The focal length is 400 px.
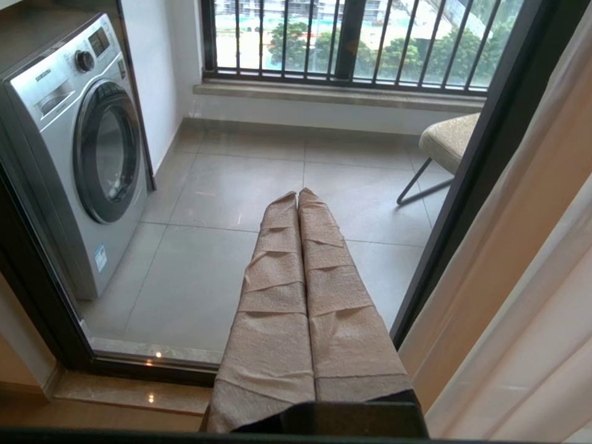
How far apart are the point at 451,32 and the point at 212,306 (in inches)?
66.33

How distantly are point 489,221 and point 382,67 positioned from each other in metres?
1.804

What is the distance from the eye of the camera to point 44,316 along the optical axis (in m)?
1.003

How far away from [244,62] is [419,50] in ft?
2.904

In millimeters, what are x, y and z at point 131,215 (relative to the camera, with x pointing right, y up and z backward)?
(-664, 23, -1541)

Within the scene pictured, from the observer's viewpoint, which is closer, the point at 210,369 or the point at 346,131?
the point at 210,369

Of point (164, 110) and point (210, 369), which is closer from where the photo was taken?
point (210, 369)

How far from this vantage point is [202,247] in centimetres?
161.0

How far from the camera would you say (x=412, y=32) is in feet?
6.430

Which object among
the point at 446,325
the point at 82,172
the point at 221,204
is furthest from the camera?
the point at 221,204

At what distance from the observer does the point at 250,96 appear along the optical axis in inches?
82.11

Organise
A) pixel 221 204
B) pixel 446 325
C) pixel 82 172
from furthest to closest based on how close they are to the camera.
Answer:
pixel 221 204 > pixel 82 172 > pixel 446 325

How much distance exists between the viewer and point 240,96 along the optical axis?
2089mm

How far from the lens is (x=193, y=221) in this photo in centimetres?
170.3

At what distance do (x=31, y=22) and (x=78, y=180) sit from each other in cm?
47.8

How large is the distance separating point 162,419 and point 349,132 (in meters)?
1.670

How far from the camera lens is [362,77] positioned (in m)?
2.114

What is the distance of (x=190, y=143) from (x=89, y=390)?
4.315ft

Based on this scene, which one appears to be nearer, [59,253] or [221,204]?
[59,253]

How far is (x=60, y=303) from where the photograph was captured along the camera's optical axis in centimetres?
97.0

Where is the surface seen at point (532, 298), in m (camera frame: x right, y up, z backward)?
(0.347, -0.114, -0.610)

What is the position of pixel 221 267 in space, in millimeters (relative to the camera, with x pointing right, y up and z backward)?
(-298, -186, -1549)

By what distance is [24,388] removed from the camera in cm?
107.6
